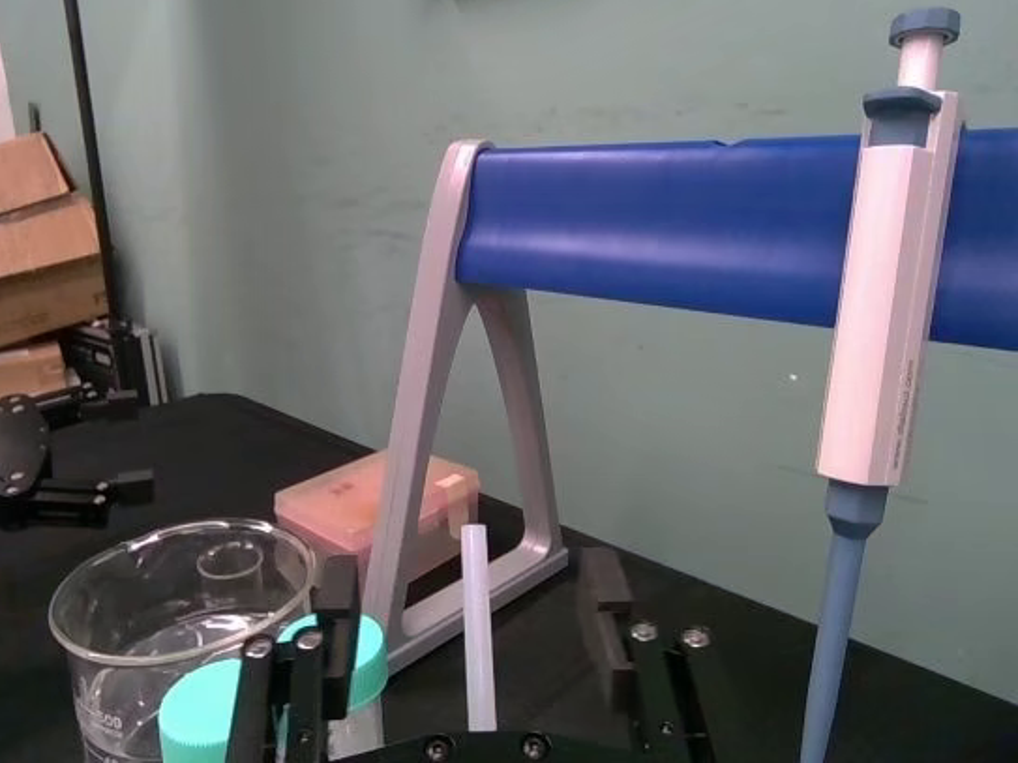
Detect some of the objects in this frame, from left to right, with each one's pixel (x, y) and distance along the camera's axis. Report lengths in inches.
1. glass beaker: [154, 608], 11.9 in
2. tube with turquoise cap: [197, 713], 7.9 in
3. pink plastic box: [336, 510], 18.3 in
4. tube with turquoise cap: [912, 130], 8.5 in

